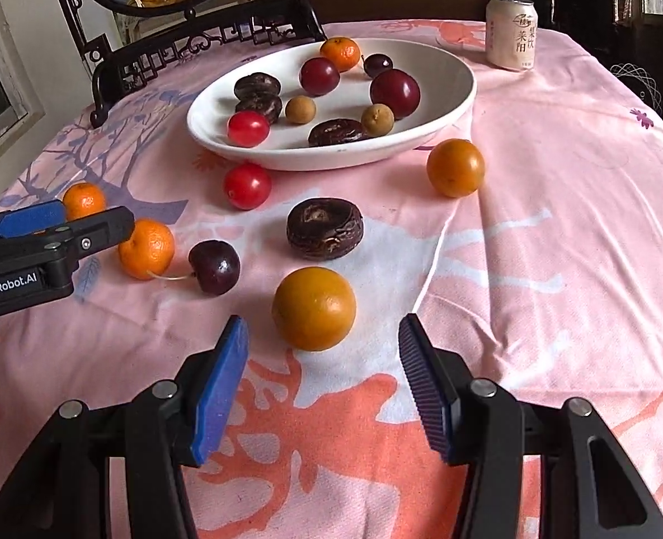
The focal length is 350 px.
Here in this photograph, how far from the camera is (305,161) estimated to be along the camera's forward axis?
200 millimetres

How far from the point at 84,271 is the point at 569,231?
0.333 meters

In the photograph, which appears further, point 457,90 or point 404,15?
point 404,15

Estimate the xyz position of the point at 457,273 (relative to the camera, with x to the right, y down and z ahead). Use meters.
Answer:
(0.064, 0.003, 0.169)

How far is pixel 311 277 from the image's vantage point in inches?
5.64

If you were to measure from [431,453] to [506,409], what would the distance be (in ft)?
0.214

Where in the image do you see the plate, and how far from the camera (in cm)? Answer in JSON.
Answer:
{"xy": [448, 116], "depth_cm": 19.7}

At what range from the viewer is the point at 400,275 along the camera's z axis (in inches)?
6.90

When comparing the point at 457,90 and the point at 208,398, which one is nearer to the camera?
the point at 208,398

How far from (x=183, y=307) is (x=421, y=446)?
0.465ft

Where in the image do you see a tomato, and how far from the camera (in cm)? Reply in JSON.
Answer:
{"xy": [248, 186], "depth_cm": 21.0}

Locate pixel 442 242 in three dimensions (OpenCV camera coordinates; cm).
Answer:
(6.1, -1.4, 18.3)

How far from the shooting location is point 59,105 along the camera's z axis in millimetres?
932

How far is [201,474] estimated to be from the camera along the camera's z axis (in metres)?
0.124

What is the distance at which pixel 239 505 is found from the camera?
11.5 cm

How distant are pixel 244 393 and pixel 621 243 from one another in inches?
8.95

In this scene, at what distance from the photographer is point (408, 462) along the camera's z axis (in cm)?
12.0

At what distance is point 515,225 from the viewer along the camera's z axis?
0.181 meters

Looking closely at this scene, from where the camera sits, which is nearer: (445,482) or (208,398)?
(208,398)
